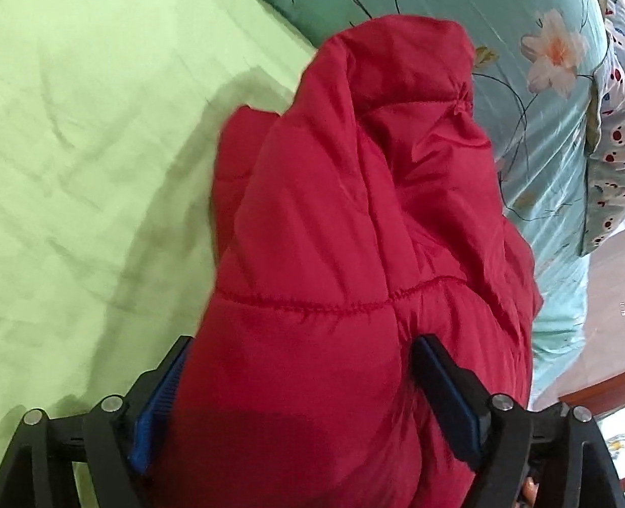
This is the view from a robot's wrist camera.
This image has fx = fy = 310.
For this image, determine the depth of the spot at (81, 276). Tell me briefly.
Answer: About 0.095 meters from the camera.
What's the distance to the spot at (217, 81) from the camera position? Tell me briefly.
Answer: The camera is 0.158 meters from the spot at (217, 81).
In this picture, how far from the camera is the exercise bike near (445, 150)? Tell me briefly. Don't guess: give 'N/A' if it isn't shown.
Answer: N/A
What's the depth to the light green sheet near (59, 137)? Tell me briefly. Don't guess: give 'N/A' if it isn't shown.
Answer: Looks like 0.089 meters.
